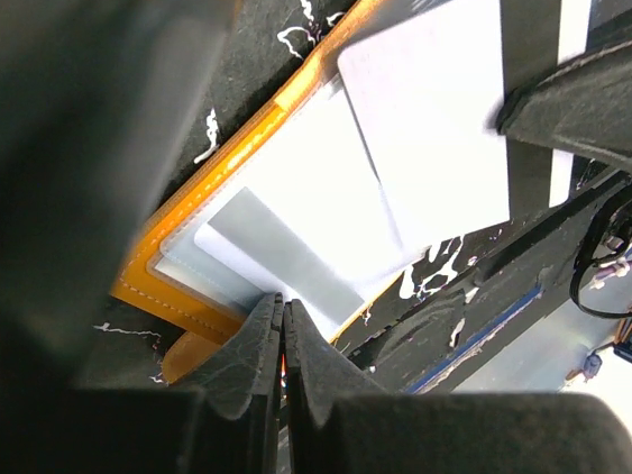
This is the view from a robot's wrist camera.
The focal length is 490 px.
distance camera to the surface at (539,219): 10.8 inches
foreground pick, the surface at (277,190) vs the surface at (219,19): The surface at (219,19)
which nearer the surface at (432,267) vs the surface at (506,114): The surface at (506,114)
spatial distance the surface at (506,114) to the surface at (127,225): 3.8 inches
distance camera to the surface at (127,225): 4.2 inches
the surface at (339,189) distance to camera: 5.3 inches
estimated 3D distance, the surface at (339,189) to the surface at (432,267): 3.9 inches
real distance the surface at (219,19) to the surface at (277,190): 1.7 inches
